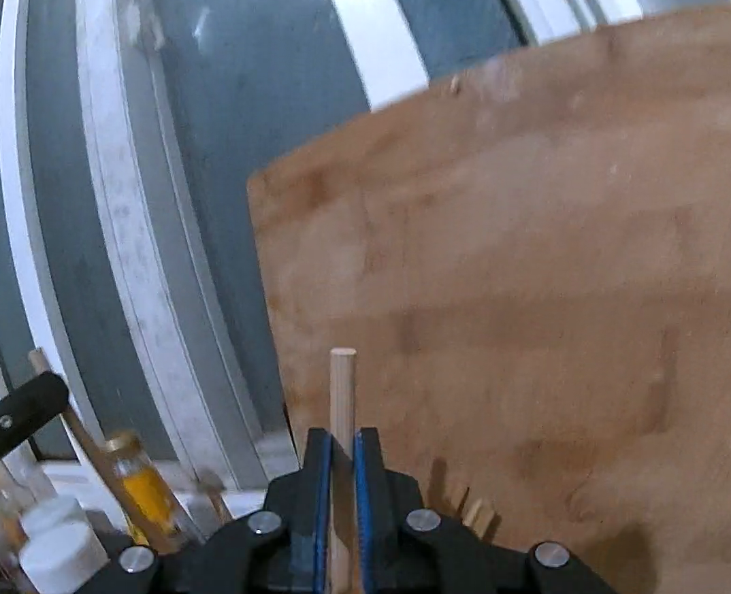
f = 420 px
How far does the camera sit from the spot at pixel (470, 196)? No need to be exact. Spell it out. -> Eighteen centimetres.
Find the real distance, not the image one, between the spot at pixel (458, 335) and the spot at pixel (499, 243). No need to be exact. Spell it out. -> Five centimetres.
Please tell me whether the spot at pixel (380, 123) or the spot at pixel (533, 399) is farther from the camera. -> The spot at pixel (380, 123).
Could you estimate how far the spot at pixel (80, 372) is from the camera? No need to be exact. Spell it out. -> Thirty-four centimetres.
